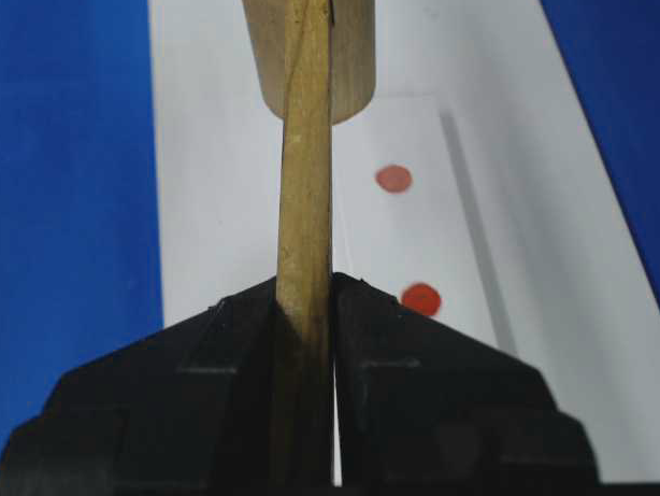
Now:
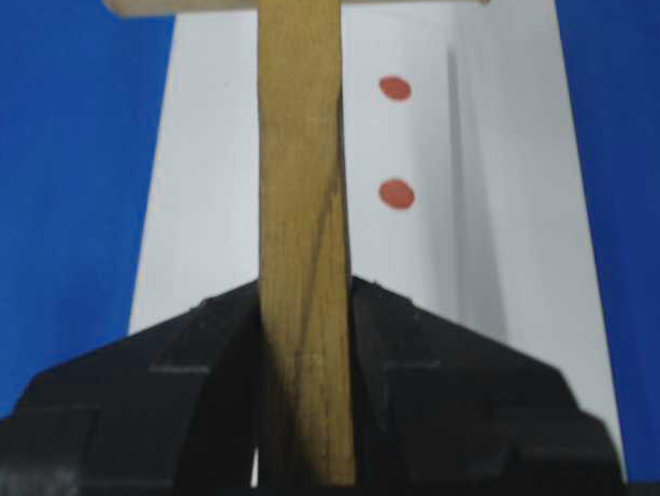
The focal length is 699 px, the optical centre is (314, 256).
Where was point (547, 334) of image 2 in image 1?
[619, 407]
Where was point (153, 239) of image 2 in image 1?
hidden
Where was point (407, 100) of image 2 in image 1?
[406, 188]
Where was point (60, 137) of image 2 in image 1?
[63, 319]
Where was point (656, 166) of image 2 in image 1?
out of view
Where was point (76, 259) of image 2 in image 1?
hidden
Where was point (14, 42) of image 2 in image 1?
[2, 231]
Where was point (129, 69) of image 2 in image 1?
[118, 227]
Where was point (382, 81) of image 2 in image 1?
[374, 175]
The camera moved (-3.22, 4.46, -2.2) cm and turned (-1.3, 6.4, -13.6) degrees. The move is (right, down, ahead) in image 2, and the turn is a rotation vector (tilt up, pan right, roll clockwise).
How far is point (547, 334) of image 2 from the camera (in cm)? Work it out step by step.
In image 1: (619, 407)
Lens distortion: small
With the camera's turn undone = (619, 407) rotated by (1.3, -6.4, 13.6) degrees = (490, 441)
Disparity in y = 441 − 334 = 107 px
Pixels from centre = 441 − 256 = 185 px
Depth = (focal length × move down − pixels from centre × move ahead) ÷ disparity = (699 × 4.46 − 185 × (-2.2)) ÷ 107 = (3117.54 − (-407)) ÷ 107 = 3524.54 ÷ 107 = 32.9 cm
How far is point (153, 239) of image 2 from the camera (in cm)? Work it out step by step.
In image 1: hidden, so can't triangulate
Depth ≈ 31.0 cm
